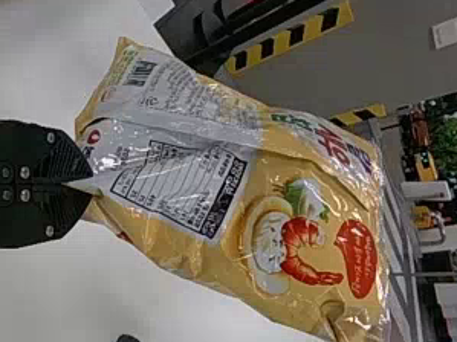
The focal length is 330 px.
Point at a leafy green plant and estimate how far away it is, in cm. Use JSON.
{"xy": [447, 129], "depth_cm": 810.7}
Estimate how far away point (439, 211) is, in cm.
846.2
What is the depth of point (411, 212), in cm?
853.0
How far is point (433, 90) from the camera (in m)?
1.858
